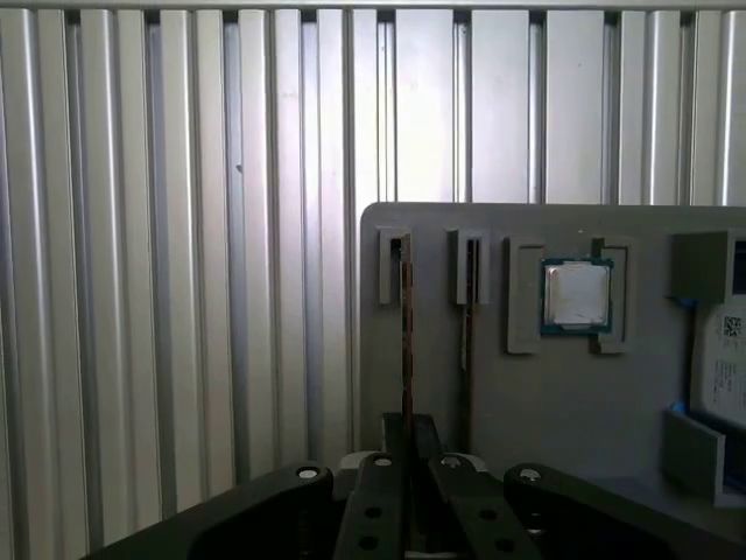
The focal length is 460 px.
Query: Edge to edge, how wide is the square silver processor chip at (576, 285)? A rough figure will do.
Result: 3 centimetres
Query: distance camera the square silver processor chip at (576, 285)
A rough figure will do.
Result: The camera is 22 centimetres from the square silver processor chip at (576, 285).
